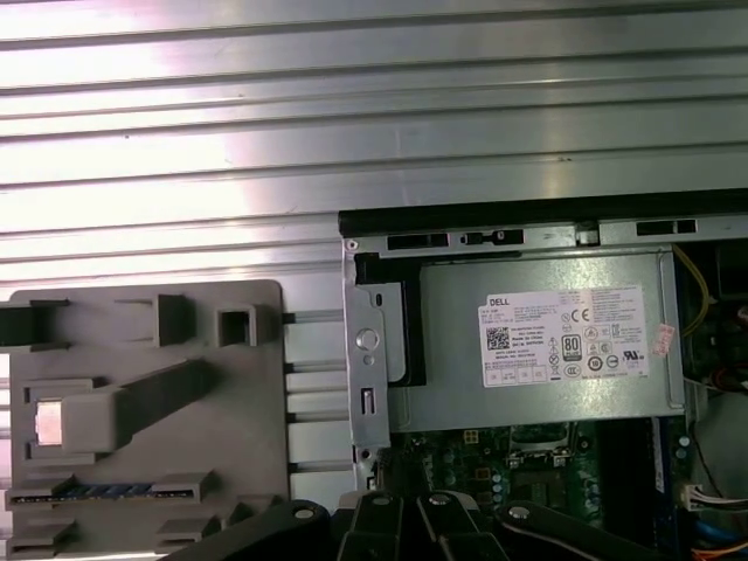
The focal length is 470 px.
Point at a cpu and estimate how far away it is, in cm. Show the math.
Pixel: (50, 424)
Opposite edges: (49, 400), (49, 445)
Size in pixels = 445 - 400 = 45 px
True size ≈ 3.5 cm
Depth = focal length × true size / size in pixels = 470 × 3.5 / 45 = 36.6 cm
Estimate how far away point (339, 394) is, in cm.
37.2
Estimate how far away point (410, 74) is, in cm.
37.9
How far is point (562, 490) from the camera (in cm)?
35.0
